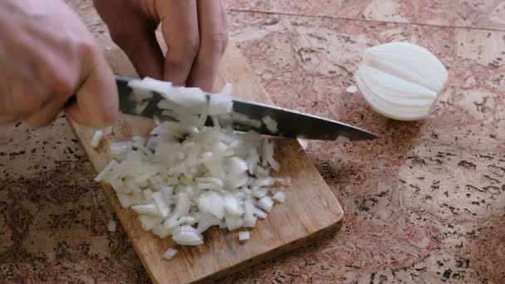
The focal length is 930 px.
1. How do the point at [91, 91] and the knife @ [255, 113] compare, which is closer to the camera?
the point at [91, 91]
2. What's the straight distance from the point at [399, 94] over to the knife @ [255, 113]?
4.8 inches
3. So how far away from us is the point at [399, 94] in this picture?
28.9 inches
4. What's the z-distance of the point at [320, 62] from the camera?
30.8 inches
